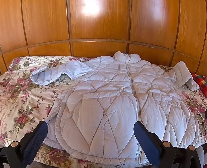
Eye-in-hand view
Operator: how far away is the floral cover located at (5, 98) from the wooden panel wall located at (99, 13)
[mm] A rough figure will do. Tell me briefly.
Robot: Around 727 millimetres, point to point.
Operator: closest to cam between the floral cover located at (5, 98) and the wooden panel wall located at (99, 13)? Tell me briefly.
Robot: The floral cover, I think.
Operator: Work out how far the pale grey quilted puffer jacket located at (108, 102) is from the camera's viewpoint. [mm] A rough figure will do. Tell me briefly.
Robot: Somewhere near 323 millimetres.
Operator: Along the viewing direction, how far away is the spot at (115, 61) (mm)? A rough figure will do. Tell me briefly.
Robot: Depth: 618 millimetres.
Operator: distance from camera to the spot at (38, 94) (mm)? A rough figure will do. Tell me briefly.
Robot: 392 millimetres or so.
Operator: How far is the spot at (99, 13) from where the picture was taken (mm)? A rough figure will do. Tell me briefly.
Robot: About 565 millimetres.
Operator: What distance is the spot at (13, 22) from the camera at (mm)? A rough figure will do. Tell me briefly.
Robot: Depth: 511 millimetres.
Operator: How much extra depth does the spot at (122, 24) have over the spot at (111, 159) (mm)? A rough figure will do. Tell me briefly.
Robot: Roughly 402 millimetres farther from the camera.
